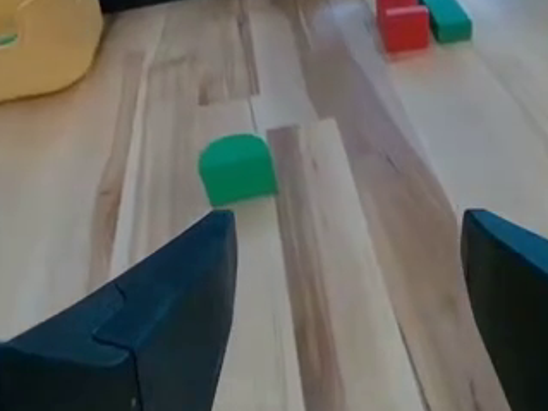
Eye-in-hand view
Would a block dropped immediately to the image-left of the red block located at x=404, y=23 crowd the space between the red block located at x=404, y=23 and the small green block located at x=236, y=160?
yes
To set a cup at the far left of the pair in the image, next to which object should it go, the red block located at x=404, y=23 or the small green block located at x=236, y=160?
the small green block
